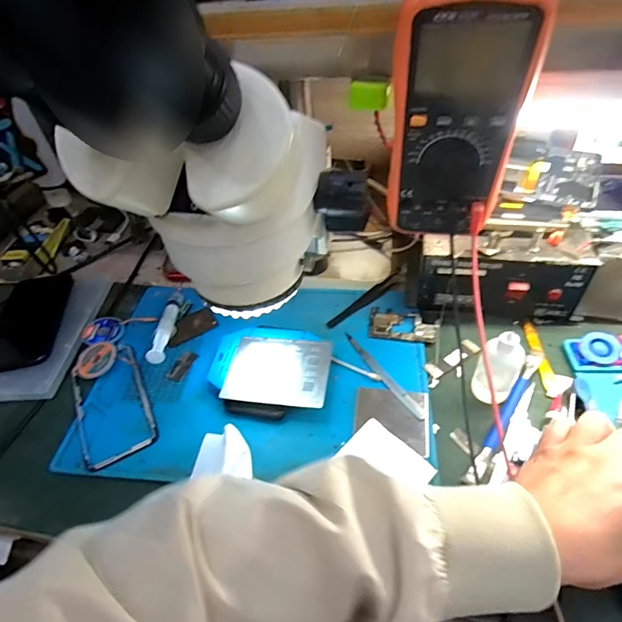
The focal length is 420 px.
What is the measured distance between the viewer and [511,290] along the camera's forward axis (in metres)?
0.433

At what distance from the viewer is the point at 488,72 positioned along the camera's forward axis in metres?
0.271

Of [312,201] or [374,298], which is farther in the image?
[374,298]

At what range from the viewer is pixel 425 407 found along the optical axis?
0.403m

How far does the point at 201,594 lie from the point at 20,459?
0.299 m

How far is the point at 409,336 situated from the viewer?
46.2 centimetres

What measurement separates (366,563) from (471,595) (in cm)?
6.3

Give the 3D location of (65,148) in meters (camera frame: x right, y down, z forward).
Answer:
(-0.129, -0.085, 0.219)

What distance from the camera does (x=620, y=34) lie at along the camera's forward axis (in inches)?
20.89

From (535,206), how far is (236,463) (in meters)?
0.388

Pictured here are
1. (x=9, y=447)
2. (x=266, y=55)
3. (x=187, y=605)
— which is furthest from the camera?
(x=9, y=447)

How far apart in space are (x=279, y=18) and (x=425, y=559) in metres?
0.369

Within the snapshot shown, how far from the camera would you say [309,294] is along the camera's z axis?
1.654 ft

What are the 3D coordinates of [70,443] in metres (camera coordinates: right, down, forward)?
(-0.231, 0.127, 0.402)

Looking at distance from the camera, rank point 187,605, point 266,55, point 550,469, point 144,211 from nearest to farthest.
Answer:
point 187,605, point 144,211, point 550,469, point 266,55

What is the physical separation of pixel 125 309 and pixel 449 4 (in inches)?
18.41

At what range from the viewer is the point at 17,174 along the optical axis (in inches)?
28.82

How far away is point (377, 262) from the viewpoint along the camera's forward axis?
1.722 feet

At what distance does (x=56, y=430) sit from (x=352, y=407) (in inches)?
11.62

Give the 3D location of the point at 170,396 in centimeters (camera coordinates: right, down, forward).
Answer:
(-14.5, 8.9, 43.3)

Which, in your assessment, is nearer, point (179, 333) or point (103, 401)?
point (103, 401)

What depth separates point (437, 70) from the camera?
0.902ft

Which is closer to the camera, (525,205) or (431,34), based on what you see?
(431,34)
